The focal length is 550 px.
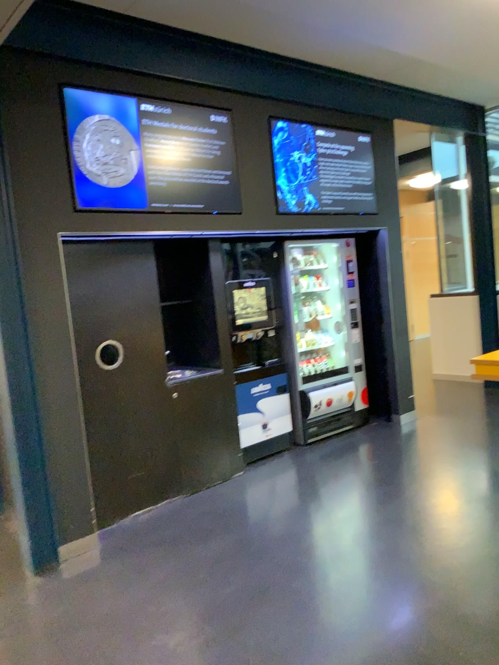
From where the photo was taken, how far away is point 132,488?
371 cm

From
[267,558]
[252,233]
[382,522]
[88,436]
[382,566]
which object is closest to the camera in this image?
[382,566]

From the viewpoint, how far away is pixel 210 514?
362 cm

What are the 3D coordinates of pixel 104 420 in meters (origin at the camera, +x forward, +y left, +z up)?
(3.58, 0.94, -0.62)

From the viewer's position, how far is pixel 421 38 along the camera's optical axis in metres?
3.82

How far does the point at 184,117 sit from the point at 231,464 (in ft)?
8.46

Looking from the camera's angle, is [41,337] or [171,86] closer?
[41,337]

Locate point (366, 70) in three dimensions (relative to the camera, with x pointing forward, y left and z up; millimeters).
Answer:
(4512, -965, 2085)

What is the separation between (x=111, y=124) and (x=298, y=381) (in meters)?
2.66

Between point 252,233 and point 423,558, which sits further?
point 252,233

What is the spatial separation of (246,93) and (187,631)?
353cm

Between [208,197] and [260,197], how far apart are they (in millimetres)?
470

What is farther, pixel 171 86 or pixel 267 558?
pixel 171 86

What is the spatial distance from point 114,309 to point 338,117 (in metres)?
2.56

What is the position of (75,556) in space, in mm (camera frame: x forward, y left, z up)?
(3137, 983, -1311)

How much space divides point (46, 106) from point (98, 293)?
3.73 feet

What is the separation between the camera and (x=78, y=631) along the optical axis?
247 cm

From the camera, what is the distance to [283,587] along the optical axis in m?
2.66

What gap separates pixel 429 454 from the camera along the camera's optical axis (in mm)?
4344

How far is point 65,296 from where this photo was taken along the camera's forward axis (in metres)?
3.21

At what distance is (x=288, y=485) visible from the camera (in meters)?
4.01

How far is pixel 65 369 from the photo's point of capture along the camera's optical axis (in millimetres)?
3180

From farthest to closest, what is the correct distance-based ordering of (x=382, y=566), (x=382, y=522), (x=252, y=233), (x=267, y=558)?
(x=252, y=233), (x=382, y=522), (x=267, y=558), (x=382, y=566)
